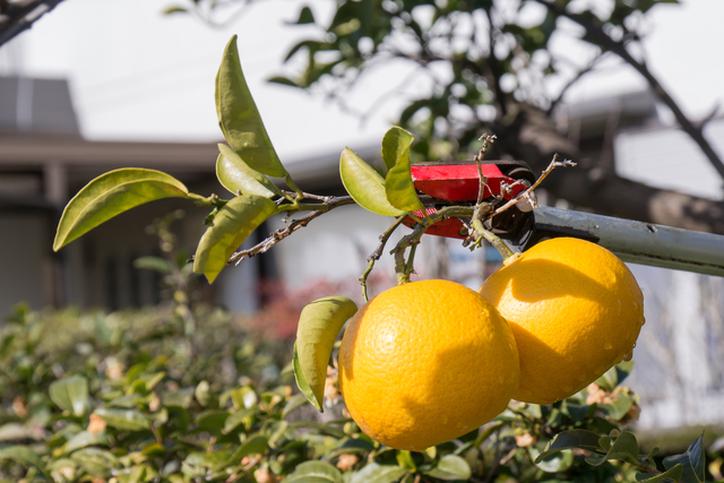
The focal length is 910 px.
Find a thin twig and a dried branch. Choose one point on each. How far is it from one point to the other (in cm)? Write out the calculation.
Thin twig: at (534, 184), depth ≈ 44.7 cm
Dried branch: at (289, 230), depth ≈ 44.8 cm
Offset in the image plane ≈ 12.2 cm
Depth offset = 44.8 - 44.7 = 0.1 cm
Total distance = √(offset in the image plane² + depth offset²) = √(12.2² + 0.1²) = 12.2 cm
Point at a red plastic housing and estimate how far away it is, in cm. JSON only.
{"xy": [457, 189], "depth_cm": 48.1}
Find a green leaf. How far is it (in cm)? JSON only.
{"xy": [243, 117], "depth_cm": 45.4}
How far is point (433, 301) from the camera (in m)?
0.454
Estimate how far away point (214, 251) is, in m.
0.424
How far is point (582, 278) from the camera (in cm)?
45.7
